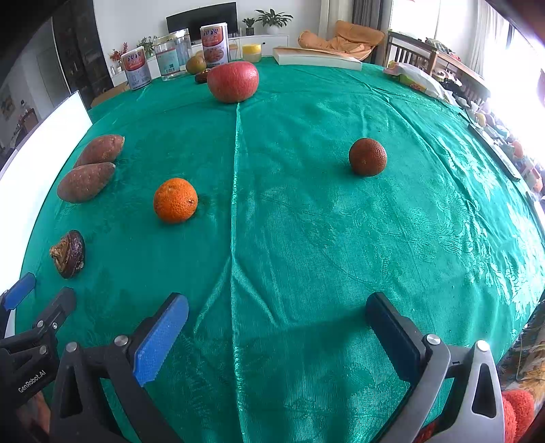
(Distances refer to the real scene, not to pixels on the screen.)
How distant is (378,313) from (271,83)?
35.1 cm

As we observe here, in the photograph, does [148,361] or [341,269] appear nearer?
[148,361]

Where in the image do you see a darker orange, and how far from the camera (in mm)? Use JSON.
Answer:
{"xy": [368, 156], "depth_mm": 144}

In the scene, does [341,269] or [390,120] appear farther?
[390,120]

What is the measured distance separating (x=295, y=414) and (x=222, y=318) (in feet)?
0.220

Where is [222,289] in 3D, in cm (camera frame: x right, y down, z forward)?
(-3.0, 3.1, 11.6)

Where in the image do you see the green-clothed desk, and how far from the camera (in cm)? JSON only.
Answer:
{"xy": [306, 221], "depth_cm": 13.9}

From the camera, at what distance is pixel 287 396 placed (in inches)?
3.32

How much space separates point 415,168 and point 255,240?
176 millimetres

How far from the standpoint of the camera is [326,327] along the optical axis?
104 millimetres

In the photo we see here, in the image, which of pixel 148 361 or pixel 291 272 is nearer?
pixel 148 361

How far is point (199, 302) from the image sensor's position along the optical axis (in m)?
0.111

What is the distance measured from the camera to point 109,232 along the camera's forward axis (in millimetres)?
136

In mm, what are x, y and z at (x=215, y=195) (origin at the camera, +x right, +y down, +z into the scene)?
(-46, -30, 152)

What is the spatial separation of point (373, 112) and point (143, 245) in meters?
0.306

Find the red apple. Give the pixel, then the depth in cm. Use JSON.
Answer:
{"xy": [233, 81], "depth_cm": 20.2}

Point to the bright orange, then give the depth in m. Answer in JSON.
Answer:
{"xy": [175, 200], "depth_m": 0.125}

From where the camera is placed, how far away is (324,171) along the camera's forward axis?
165 millimetres

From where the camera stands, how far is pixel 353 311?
0.108m

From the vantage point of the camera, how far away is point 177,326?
0.092m

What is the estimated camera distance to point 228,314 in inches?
4.25
